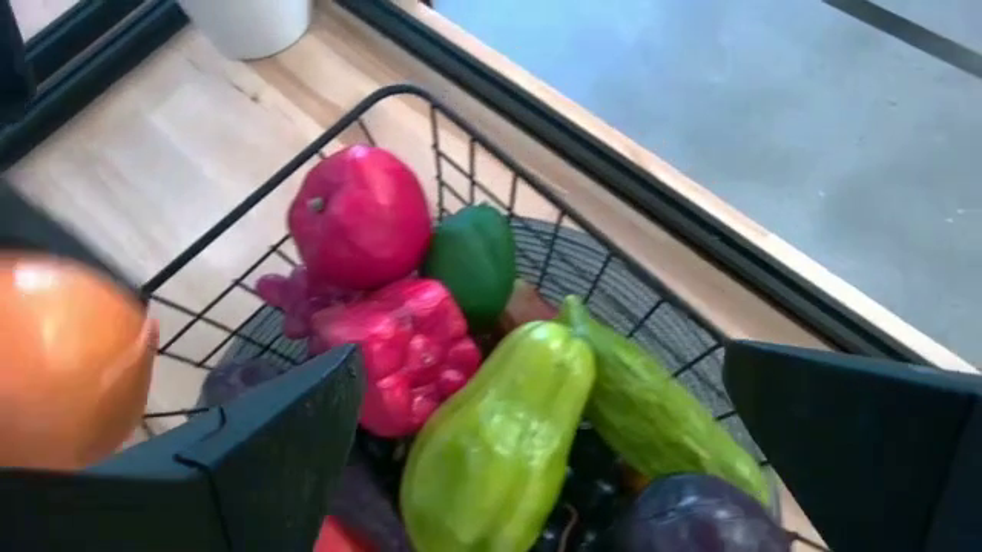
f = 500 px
**Question:** What is the round red fruit's position relative to the fingertips, in the tool frame?
**Answer:** Left by 2.8 in; up by 0.2 in; forward by 4.7 in

**Question:** What lateral and vertical jog brings the TCP onto the line toward the long light green pepper seen at (491, 437)?
**Answer:** Left by 0.5 in; down by 2.5 in

**Question:** how far are the fingertips from the dark green pepper seen at (474, 261)?
**Answer:** 5.3 in

**Question:** find the forward offset of the pink-red pepper seen at (402, 350) from the fingertips along the gripper's pointing direction
**Answer:** 3.5 in

**Question:** Along the tool's pointing axis, how far past the tip is the long light green pepper seen at (491, 437)?
**Answer:** 2.2 in

**Question:** sideways move needed to align with the pink-red pepper seen at (402, 350)?
**Answer:** Left by 2.0 in

